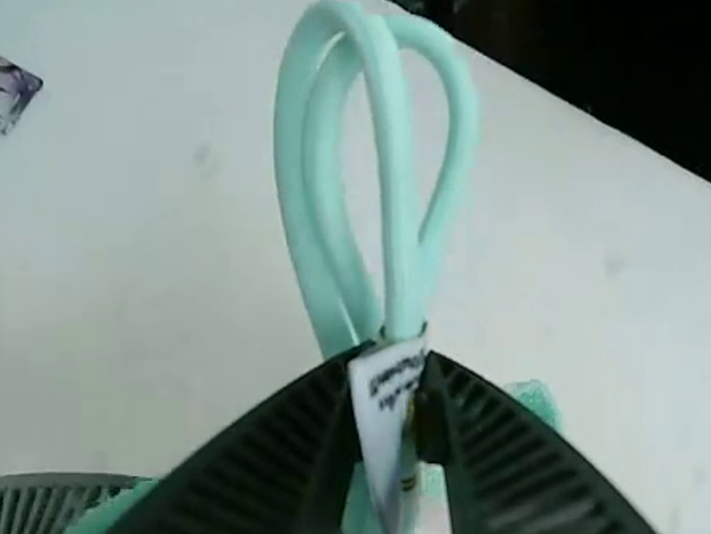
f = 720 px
Estimate depth: the surface at (x=274, y=355). ~430 millimeters
need distance the surface at (x=273, y=270) to the small white tag seen at (x=381, y=387) ~340 millimeters
How far is the surface at (x=537, y=89) to the surface at (x=114, y=461)? ~384 millimeters
By what amount is the surface at (x=537, y=89) deeper than the small white tag seen at (x=381, y=387)? ~416 millimeters
Looking at this photo, what's the depth of the surface at (x=10, y=440)? ~404 millimeters
Measured from the camera, is the surface at (x=273, y=270) farther than the surface at (x=196, y=481)? (Y/N) Y
